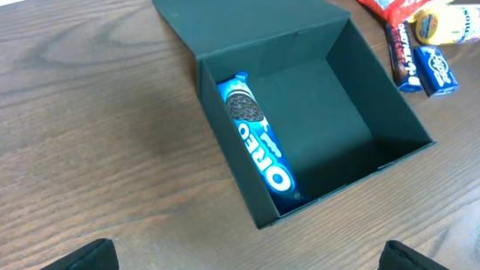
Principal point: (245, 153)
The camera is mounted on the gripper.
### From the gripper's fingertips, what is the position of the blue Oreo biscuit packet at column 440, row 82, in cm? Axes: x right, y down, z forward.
(28.0, -13.7, 31.1)

